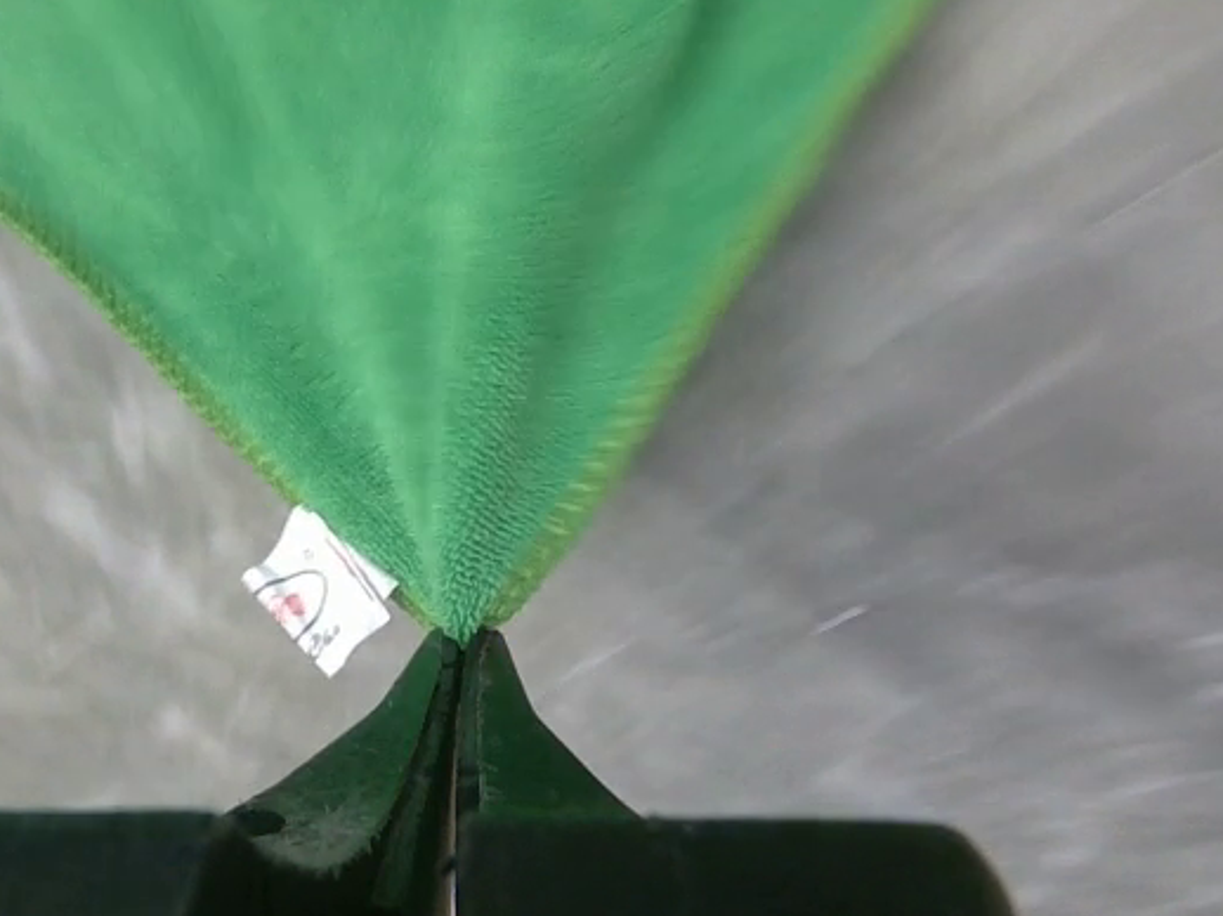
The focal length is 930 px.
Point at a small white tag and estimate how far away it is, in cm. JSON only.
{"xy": [324, 593], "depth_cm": 23.4}
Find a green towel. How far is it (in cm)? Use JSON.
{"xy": [423, 227], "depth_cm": 18.2}
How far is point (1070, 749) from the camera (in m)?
0.226
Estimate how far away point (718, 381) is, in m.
0.194
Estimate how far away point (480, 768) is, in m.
0.089
